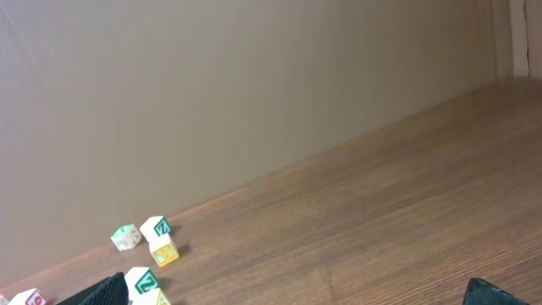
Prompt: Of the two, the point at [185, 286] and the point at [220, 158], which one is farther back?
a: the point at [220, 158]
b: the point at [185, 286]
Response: a

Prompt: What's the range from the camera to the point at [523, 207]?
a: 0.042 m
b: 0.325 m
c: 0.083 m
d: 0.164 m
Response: b

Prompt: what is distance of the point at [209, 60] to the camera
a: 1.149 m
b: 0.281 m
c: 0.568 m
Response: c

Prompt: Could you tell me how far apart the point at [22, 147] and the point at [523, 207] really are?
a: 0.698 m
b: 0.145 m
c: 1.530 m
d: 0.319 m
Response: a

